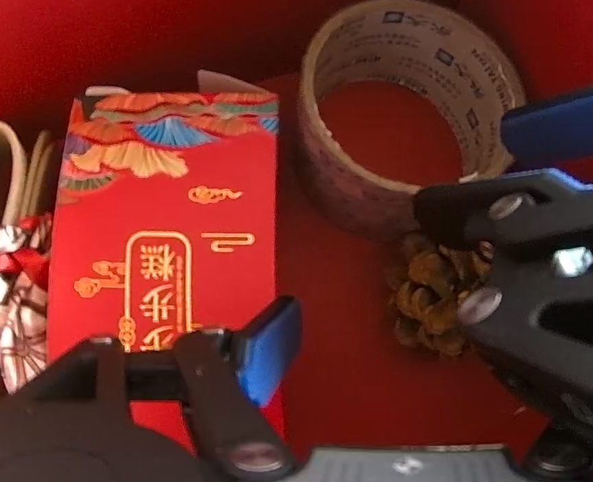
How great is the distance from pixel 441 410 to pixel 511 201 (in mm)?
136

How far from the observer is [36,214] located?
0.575 ft

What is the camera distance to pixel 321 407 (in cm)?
19.7

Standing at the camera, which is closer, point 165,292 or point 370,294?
point 165,292

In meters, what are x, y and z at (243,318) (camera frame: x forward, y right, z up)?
(0.161, -0.017, -0.024)

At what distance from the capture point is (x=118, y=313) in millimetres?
159

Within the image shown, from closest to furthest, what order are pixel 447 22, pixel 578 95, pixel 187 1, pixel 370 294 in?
pixel 578 95
pixel 187 1
pixel 447 22
pixel 370 294

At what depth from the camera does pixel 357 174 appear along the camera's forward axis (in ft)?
0.517

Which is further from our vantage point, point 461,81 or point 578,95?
point 461,81

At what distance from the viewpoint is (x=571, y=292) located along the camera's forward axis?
0.056m

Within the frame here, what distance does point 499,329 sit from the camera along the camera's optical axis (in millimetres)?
63

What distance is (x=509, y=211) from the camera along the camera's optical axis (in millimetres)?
85

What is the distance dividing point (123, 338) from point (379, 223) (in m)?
0.100

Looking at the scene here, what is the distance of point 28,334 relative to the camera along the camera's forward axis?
15.3 cm

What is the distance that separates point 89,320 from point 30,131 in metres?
0.087

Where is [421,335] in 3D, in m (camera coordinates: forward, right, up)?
(0.181, 0.044, -0.035)

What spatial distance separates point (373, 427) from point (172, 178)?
0.399 feet

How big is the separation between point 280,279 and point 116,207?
71 mm

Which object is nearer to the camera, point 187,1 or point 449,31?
point 187,1

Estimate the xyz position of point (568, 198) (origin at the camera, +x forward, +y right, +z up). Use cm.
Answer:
(8.0, 4.7, 0.7)

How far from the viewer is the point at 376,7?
174 millimetres

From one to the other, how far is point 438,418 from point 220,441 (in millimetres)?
152

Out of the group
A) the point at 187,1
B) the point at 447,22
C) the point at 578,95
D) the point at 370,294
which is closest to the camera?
the point at 578,95
